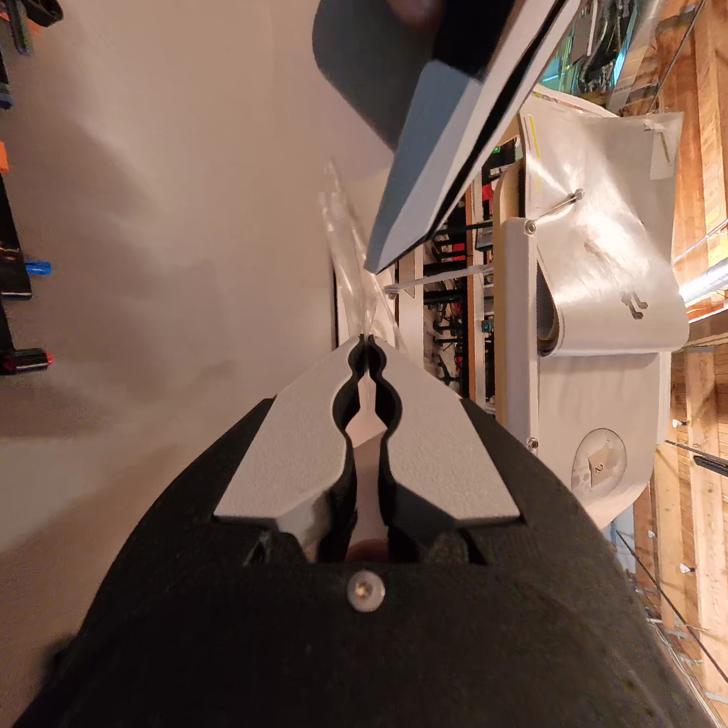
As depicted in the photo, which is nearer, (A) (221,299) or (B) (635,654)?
(B) (635,654)

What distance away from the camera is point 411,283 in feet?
1.264

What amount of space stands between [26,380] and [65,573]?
0.076 metres

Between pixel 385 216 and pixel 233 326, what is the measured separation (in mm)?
134

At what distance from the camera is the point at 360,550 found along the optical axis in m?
0.333

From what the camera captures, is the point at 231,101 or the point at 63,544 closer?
the point at 63,544

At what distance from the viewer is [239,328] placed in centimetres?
21.1

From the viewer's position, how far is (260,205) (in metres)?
0.231

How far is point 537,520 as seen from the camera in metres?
0.063

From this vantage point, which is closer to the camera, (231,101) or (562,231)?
(231,101)

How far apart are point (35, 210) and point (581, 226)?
389 mm

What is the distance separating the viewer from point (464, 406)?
3.60 inches

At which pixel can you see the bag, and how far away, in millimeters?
(350, 275), 152 millimeters

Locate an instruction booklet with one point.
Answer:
(600, 275)

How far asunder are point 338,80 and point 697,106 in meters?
7.114

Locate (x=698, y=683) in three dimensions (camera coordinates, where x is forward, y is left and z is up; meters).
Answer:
(4.085, -4.411, -4.210)

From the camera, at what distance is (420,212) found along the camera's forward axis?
107 millimetres

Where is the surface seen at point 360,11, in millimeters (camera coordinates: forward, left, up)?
(91, 1, 98)

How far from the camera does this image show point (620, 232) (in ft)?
1.067
